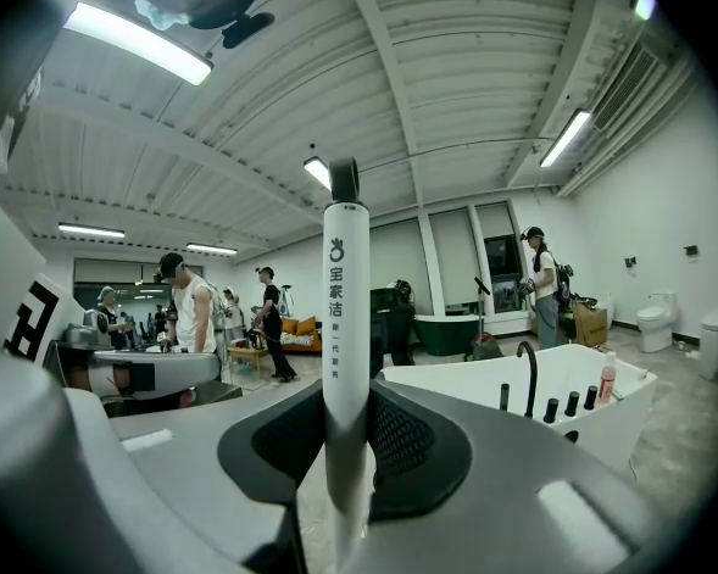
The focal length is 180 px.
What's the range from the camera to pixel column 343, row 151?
I'd say 1.91 metres.
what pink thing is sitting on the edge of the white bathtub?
a pink bottle
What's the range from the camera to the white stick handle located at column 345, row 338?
Approximately 0.07 metres.
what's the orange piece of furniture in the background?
it's an orange sofa.
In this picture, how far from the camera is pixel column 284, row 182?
Pixel column 284, row 182 sits about 2.25 metres away.
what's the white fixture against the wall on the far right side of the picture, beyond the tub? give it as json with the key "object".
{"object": "toilet"}
